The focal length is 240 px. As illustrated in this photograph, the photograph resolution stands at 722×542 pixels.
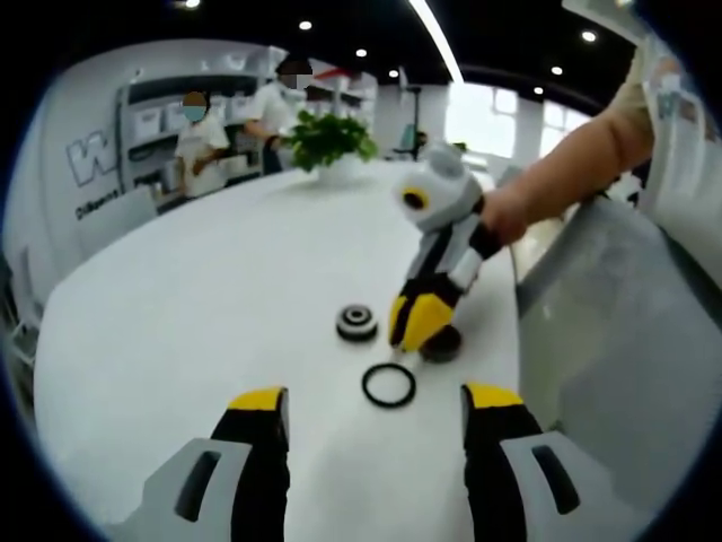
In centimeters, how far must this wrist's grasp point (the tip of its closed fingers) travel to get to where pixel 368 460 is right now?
7.5

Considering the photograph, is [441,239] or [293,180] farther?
[293,180]

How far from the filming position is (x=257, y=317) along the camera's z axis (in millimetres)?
258

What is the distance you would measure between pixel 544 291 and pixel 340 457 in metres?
0.32

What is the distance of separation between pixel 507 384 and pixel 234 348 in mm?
276

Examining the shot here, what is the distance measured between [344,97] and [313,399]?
13.470 ft

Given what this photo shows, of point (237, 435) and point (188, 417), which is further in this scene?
point (188, 417)

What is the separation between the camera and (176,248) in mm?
421

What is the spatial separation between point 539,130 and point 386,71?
11.259 feet

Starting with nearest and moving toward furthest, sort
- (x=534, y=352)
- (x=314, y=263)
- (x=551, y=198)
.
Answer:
(x=551, y=198), (x=534, y=352), (x=314, y=263)

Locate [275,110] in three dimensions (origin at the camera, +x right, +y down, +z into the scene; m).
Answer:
(-0.649, -1.157, 1.267)

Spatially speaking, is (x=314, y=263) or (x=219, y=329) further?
(x=314, y=263)

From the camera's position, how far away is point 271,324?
0.818 ft

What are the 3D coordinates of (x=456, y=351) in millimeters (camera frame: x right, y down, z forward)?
(80, 68, 204)

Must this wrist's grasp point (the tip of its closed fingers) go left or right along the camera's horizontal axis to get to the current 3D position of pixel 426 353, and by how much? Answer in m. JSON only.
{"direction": "right", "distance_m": 0.049}

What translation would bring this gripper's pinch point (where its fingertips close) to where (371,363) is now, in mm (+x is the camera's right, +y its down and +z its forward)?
(-2, 20, 97)

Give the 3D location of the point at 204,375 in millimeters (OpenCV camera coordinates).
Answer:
(-163, 96, 182)

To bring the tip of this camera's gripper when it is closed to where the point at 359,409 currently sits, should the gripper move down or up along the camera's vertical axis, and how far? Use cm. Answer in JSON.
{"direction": "down", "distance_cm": 4.7}

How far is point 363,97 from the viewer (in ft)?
10.63

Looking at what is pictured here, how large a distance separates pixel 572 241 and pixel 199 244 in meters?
0.69

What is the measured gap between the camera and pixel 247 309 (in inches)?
10.55

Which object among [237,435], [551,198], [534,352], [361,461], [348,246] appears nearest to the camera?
[237,435]

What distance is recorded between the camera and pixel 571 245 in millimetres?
240

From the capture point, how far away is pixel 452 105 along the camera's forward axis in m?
3.77

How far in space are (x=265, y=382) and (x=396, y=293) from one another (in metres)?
0.19

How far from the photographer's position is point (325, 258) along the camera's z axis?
0.38 m

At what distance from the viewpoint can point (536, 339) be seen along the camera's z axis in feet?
0.89
